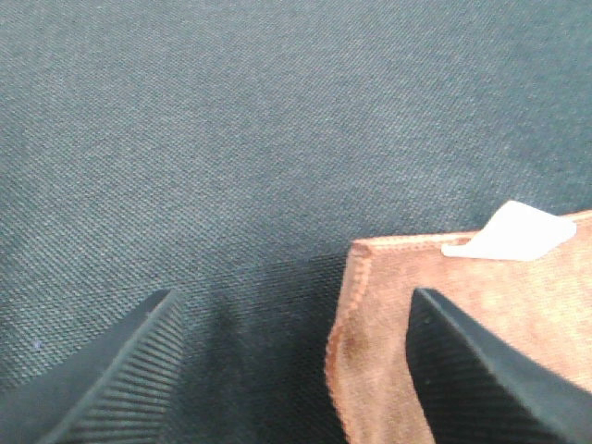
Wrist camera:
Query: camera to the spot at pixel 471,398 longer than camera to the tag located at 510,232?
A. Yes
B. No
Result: B
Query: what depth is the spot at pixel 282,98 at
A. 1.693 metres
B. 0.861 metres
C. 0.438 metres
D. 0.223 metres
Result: D
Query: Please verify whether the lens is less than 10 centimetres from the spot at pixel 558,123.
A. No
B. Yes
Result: A
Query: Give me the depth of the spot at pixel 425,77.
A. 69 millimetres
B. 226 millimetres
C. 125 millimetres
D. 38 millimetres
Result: B
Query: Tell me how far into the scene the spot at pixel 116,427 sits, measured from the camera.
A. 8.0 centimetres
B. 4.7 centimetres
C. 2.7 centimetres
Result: A
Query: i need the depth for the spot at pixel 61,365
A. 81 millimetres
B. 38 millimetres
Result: A
